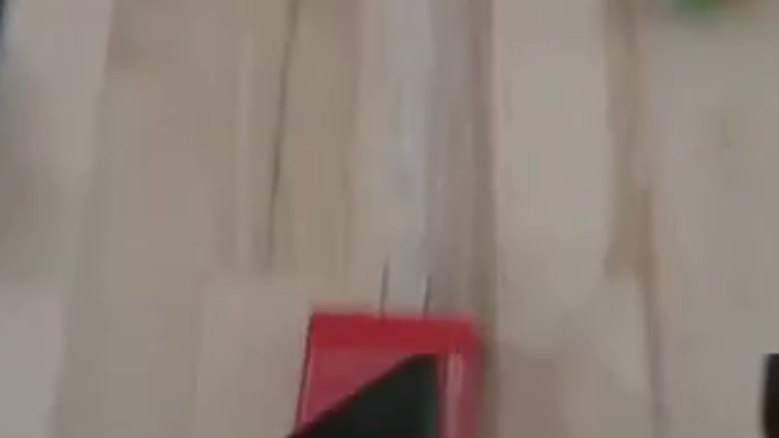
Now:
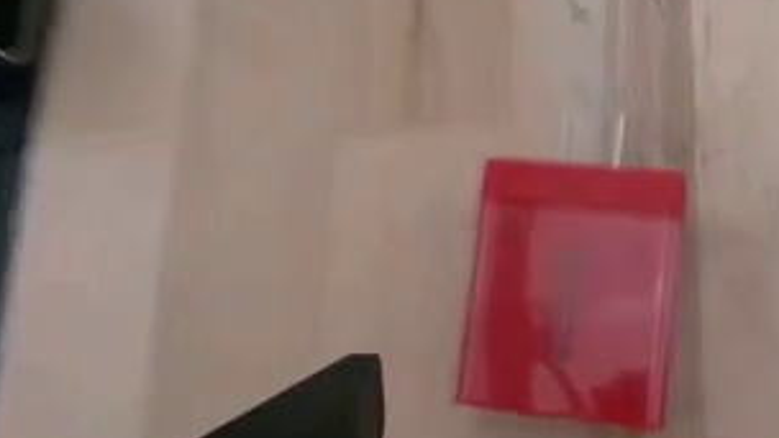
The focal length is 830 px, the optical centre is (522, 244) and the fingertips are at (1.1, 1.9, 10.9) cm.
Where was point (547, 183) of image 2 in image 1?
[364, 332]
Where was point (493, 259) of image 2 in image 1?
[316, 395]
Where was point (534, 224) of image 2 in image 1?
[352, 365]
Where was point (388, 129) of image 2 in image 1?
[246, 276]
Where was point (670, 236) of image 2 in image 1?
[466, 371]
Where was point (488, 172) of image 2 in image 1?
[313, 325]
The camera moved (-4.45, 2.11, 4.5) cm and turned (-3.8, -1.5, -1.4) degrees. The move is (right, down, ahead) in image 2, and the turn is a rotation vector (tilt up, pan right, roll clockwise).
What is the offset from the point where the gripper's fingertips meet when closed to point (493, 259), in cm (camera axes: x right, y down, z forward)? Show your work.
In image 1: (316, 395)
Lens distortion: small
Corrected for the turn = (316, 395) rotated by (3.8, 1.5, 1.4) degrees = (338, 333)
Shift in x = 338 − 493 = -155 px
Pixels from centre = 338 − 522 = -184 px
Depth = (focal length × move right − pixels from centre × move ahead) / shift = (830 × (-4.45) − (-184) × 4.5) / (-155) = (-3693.5 − (-828)) / (-155) = -2865.5 / (-155) = 18.5 cm
Right of the camera = (x − centre x) × depth / focal length = (493 − 522) × 18.5 / 830 = -0.6 cm
Down from the camera = (y − centre y) × depth / focal length = (259 − 244) × 18.5 / 830 = 0.3 cm
Offset = (right, down, depth) − fingertips = (-0.6, 0.3, 18.5) − (1.1, 1.9, 10.9) = (-1.7, -1.6, 7.6) cm
Would closing now pinch that exact spot? no
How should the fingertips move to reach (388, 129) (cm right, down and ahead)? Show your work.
In image 1: (246, 276)
Lens distortion: small
Corrected for the turn = (246, 276) rotated by (3.8, 1.5, 1.4) degrees = (270, 214)
Shift in x = 270 − 388 = -118 px
Pixels from centre = 270 − 522 = -252 px
Depth = (focal length × move right − pixels from centre × move ahead) / shift = (830 × (-4.45) − (-252) × 4.5) / (-118) = (-3693.5 − (-1134)) / (-118) = -2559.5 / (-118) = 21.7 cm
Right of the camera = (x − centre x) × depth / focal length = (388 − 522) × 21.7 / 830 = -3.5 cm
Down from the camera = (y − centre y) × depth / focal length = (129 − 244) × 21.7 / 830 = -3.0 cm
Offset = (right, down, depth) − fingertips = (-3.5, -3.0, 21.7) − (1.1, 1.9, 10.9) = (-4.6, -4.9, 10.8) cm
Would closing now pinch that exact spot? no
